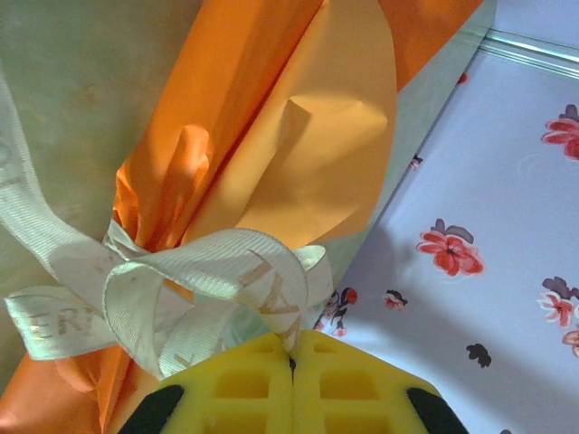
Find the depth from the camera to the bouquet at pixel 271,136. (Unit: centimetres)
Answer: 15.3 centimetres or so.
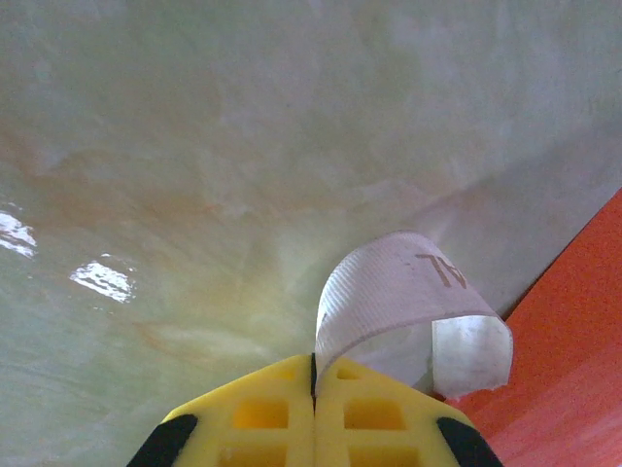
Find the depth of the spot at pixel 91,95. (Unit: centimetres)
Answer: 5.7 centimetres or so.
